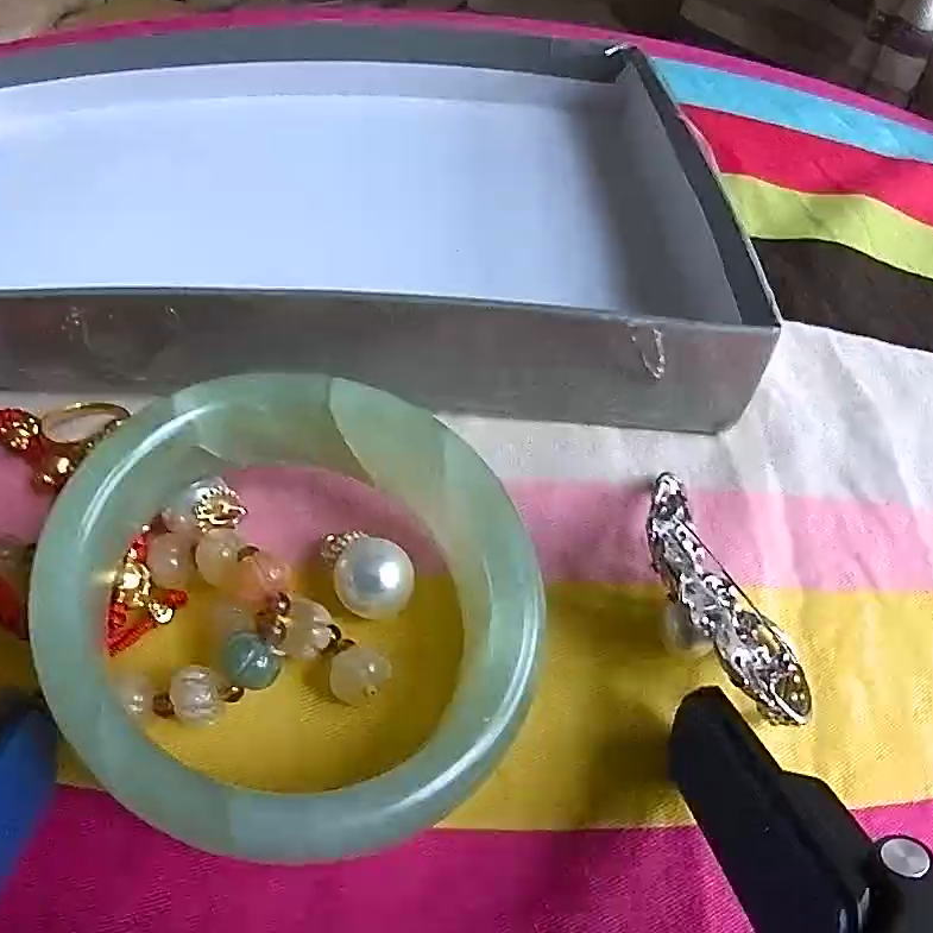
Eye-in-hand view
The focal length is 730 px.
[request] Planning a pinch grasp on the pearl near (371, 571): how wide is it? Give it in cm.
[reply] 1.3cm
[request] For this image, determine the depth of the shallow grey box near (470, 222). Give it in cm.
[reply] 19.5cm
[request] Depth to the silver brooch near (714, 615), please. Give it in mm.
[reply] 110mm
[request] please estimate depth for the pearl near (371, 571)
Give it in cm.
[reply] 12.0cm
